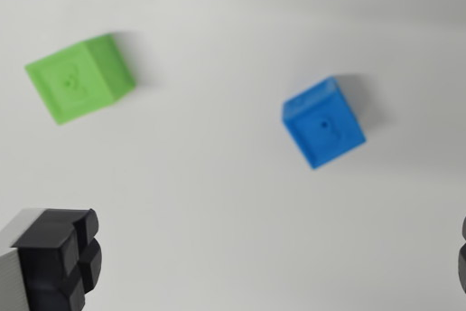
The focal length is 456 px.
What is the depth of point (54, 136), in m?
0.44
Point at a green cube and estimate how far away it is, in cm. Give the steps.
Location: (81, 78)
Endpoints: (41, 96), (125, 60)
Size in pixels = sqrt((125 - 41)^2 + (96 - 60)^2) = 91 px
Physical size: about 7.6 cm
Depth = focal length * physical size / size in pixels = 456 * 7.6 / 91 = 38.1 cm
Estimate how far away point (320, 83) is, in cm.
41.9
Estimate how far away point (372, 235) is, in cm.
46.5
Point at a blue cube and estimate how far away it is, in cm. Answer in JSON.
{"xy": [323, 122], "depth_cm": 38.6}
